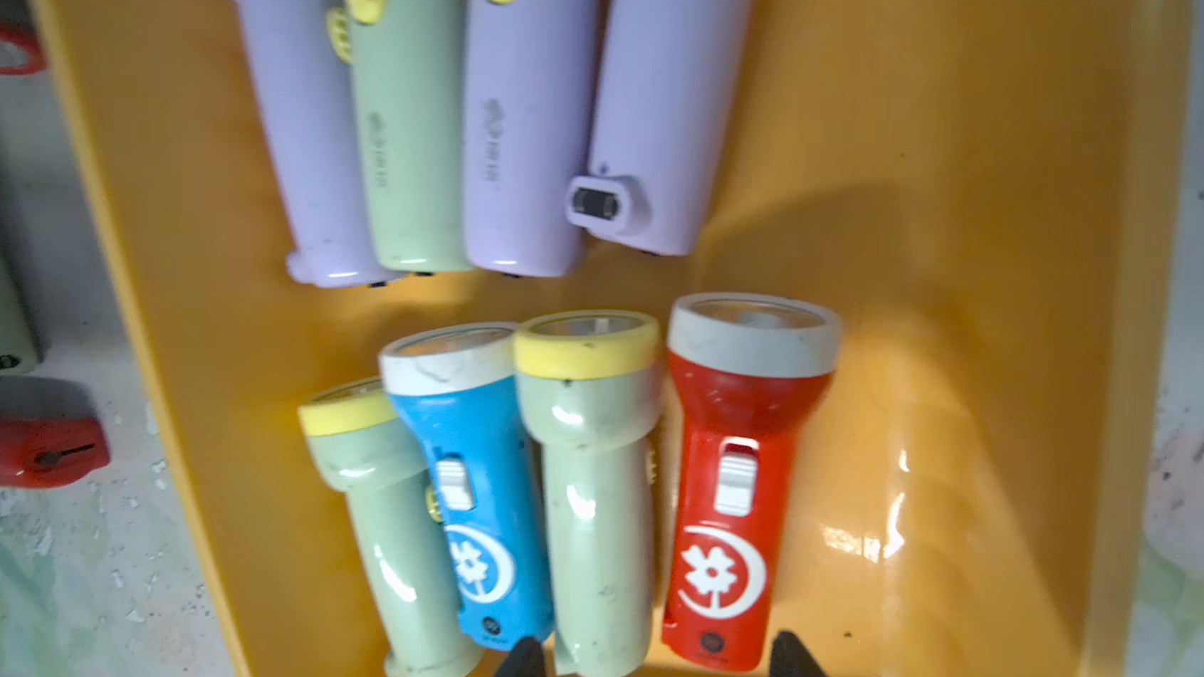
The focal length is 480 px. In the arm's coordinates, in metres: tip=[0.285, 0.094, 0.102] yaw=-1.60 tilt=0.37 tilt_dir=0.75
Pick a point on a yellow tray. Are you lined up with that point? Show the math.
Yellow tray: pixel (878, 530)
Going straight down, the gripper lands at: (694, 524)
Offset right in the image ≈ 0.058 m
Offset up in the image ≈ -0.011 m
Image right, in the arm's axes = (cos(yaw), sin(yaw)) = (cos(-1.60), sin(-1.60)) = (-0.029, -1.000)
Image up, in the arm's axes = (-sin(yaw), cos(yaw)) = (1.000, -0.029)
Move = offset right × image right + offset up × image up = 0.058 × (-0.029, -1.000) + (-0.011) × (1.000, -0.029) = (-0.013, -0.058) m
Target = tip + move = (0.285, 0.094) + (-0.013, -0.058) = (0.272, 0.036) m
Length of the move = √((-0.013)² + (-0.058)²) = 0.059 m
Lined up (within 0.02 m)? 0.059 ≥ 0.02, so no
